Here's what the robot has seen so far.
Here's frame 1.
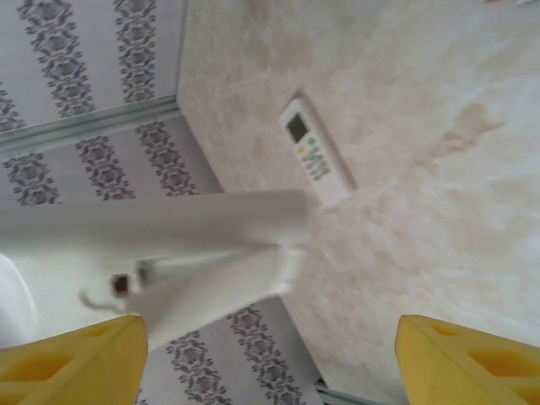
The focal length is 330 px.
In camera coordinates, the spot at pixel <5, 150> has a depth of 0.67 meters.
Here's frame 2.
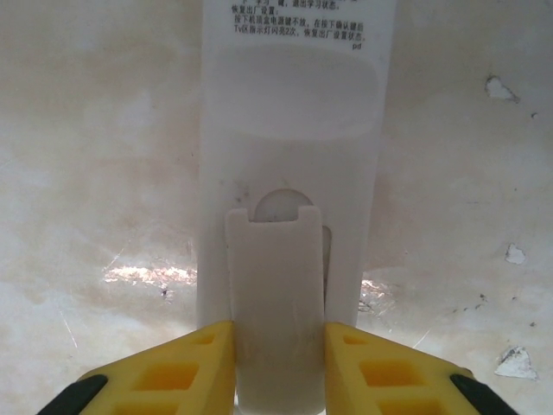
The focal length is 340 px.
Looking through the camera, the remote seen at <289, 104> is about 0.08 meters away.
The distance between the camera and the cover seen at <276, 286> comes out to 0.09 meters.
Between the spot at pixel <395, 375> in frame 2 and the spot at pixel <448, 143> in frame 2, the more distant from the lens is the spot at pixel <448, 143> in frame 2.
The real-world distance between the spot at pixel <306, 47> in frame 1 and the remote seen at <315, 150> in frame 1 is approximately 0.11 meters.
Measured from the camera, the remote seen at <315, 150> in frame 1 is 0.39 meters away.
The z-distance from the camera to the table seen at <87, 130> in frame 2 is 0.10 meters.
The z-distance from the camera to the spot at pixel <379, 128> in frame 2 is 0.09 meters.
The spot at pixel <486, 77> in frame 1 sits 0.22 meters from the camera.
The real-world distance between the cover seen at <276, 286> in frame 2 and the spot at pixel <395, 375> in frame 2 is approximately 0.03 meters.
